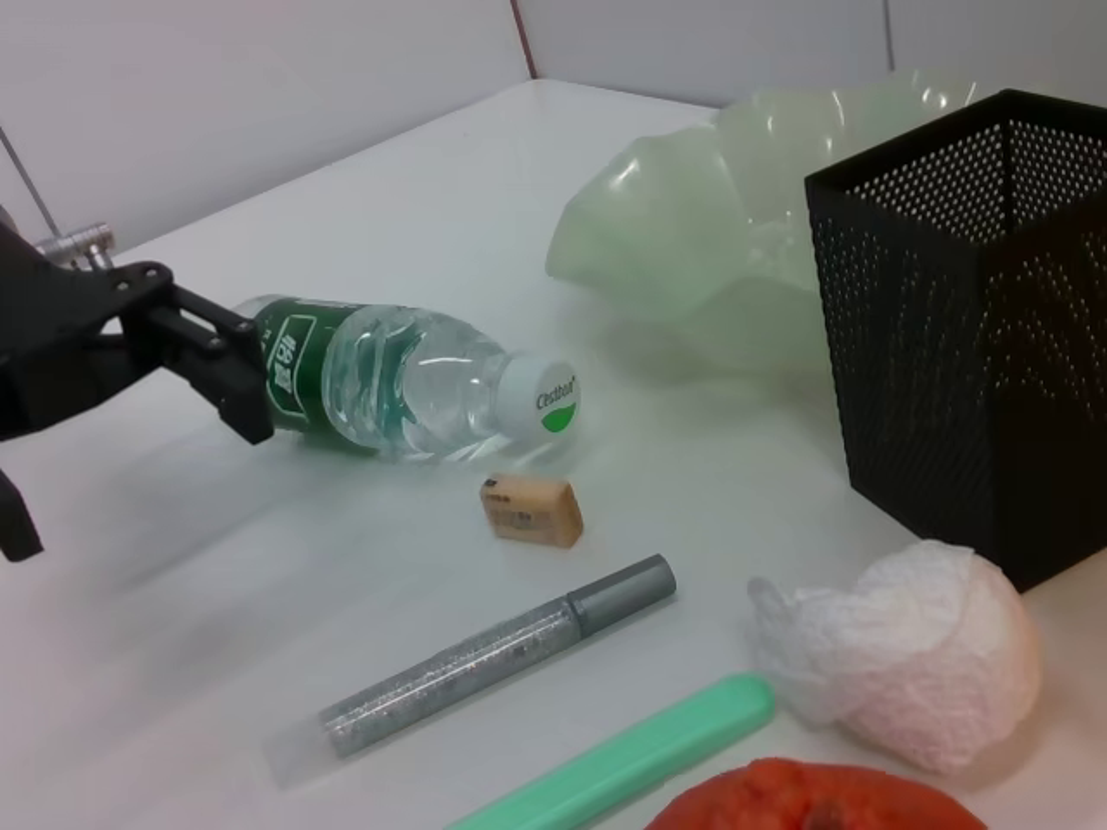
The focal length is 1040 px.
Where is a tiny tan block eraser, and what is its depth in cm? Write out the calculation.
Location: (528, 509)
Endpoints: (483, 506), (580, 515)
Span in the image = √((580 - 483)² + (515 - 506)²) = 97 px
Real span ≈ 3.5 cm
Depth = focal length × real span / span in the image = 1040 × 3.5 / 97 = 37.5 cm
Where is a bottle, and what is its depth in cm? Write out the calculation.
Location: (405, 381)
Endpoints: (399, 457), (412, 309)
Span in the image = √((412 - 399)² + (457 - 309)²) = 149 px
Real span ≈ 6.0 cm
Depth = focal length × real span / span in the image = 1040 × 6.0 / 149 = 41.9 cm
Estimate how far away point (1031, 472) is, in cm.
27.1
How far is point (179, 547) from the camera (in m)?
0.427
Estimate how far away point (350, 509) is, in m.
0.417
